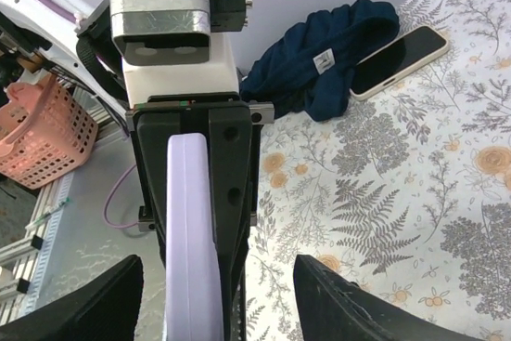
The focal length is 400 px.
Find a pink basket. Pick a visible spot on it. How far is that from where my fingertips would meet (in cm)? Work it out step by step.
Where the fingertips would meet: pixel (219, 263), depth ≈ 14.9 cm
Pink basket: pixel (33, 143), depth ≈ 91.4 cm
Forward = object depth - fingertip depth = 91.4 - 14.9 = 76.5 cm
Right of the fingertips ≈ -42.9 cm
Down from the fingertips ≈ -17.8 cm
Total distance = √(forward² + right² + down²) = √(76.5² + (-42.9)² + (-17.8)²) = 89.5 cm
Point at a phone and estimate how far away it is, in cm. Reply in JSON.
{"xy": [421, 45], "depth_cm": 60.5}
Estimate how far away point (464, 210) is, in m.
0.459
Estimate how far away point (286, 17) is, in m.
0.757
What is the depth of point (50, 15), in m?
0.381
